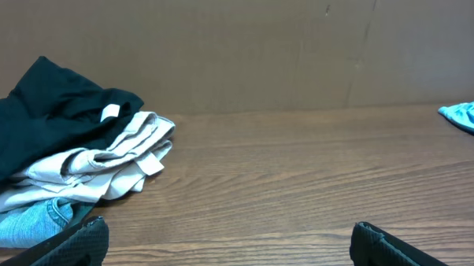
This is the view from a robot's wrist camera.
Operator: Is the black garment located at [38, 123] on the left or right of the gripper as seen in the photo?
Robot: Left.
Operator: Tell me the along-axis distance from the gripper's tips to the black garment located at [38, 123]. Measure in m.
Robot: 0.238 m.
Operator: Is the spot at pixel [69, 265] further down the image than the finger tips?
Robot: Yes.
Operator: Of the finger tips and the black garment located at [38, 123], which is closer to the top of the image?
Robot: The black garment located at [38, 123].
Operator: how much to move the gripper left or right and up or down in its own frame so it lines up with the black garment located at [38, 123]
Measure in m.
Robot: 0.254 m left, 0.054 m down.
